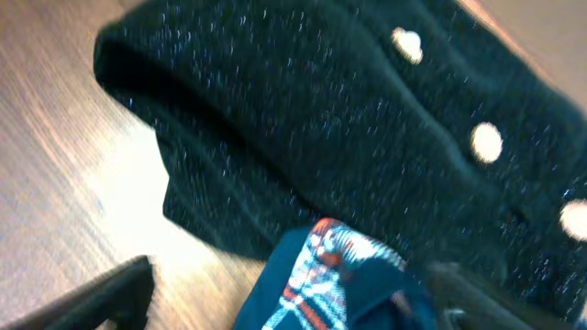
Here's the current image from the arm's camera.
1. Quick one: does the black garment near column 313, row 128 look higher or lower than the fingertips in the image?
higher
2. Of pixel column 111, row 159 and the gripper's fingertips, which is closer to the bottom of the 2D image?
the gripper's fingertips
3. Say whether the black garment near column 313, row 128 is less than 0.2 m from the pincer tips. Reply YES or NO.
YES
